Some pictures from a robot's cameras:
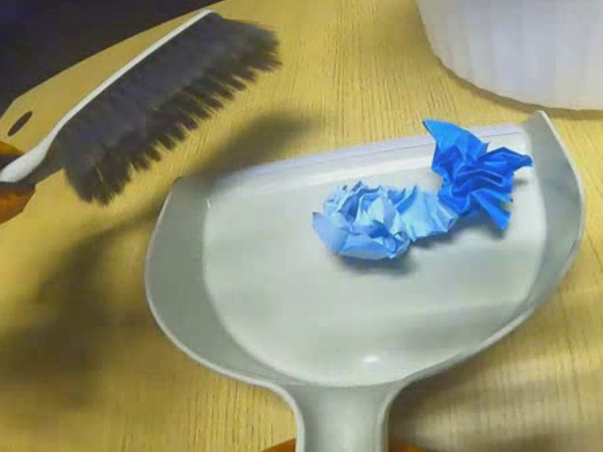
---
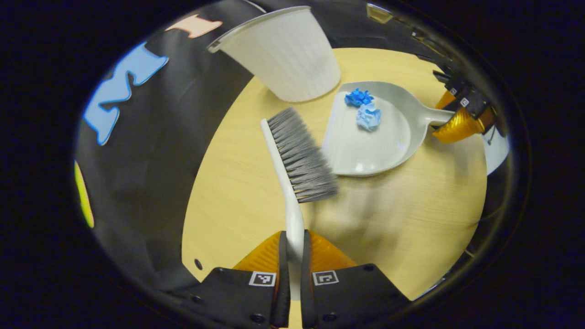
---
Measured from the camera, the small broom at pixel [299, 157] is 6.0 inches away.
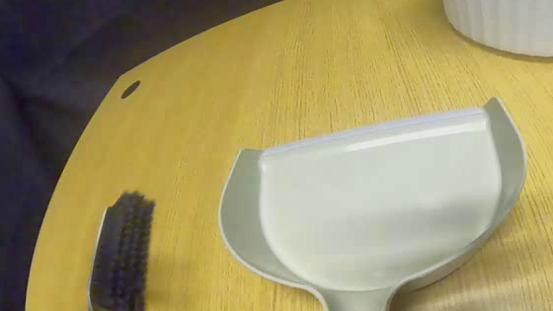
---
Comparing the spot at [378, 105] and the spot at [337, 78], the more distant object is the spot at [337, 78].
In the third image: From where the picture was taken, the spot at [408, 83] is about 10.5 inches away.
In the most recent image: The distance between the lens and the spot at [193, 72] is 18.9 inches.
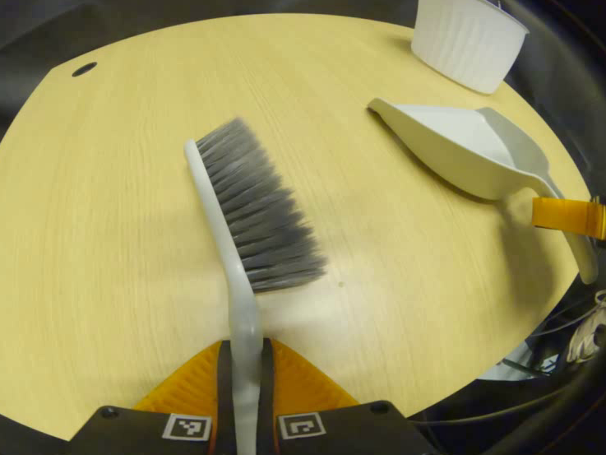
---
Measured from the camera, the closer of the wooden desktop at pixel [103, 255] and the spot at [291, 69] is the wooden desktop at pixel [103, 255].
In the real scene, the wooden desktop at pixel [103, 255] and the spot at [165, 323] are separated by 2.8 inches, point to point.
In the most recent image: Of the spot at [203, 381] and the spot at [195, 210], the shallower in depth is the spot at [203, 381].
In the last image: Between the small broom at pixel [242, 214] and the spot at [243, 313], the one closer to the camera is the spot at [243, 313].
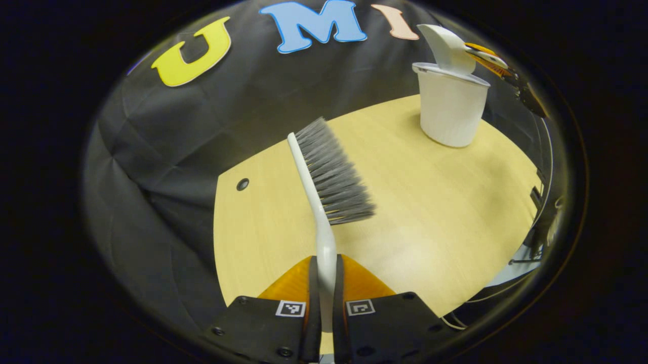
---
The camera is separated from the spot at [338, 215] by 5.6 inches.
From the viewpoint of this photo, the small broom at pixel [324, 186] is 5.9 inches away.
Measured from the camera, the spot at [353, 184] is 5.7 inches away.
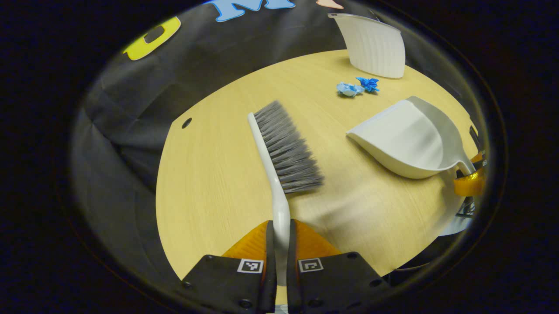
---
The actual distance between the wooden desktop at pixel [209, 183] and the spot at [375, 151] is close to 12.0 inches.
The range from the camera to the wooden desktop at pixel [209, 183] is 10.2 inches.
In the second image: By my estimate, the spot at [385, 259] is 5.2 inches from the camera.
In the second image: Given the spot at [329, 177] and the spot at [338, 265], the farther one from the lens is the spot at [329, 177].
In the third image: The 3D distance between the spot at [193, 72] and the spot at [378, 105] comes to 13.0 inches.
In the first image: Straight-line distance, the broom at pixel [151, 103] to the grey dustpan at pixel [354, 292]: 5.5 inches.
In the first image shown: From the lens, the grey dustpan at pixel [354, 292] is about 7.7 inches away.
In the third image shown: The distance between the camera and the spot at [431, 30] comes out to 12.1 inches.
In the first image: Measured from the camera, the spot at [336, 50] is 13.9 inches away.
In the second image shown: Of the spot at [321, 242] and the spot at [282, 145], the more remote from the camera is the spot at [282, 145].
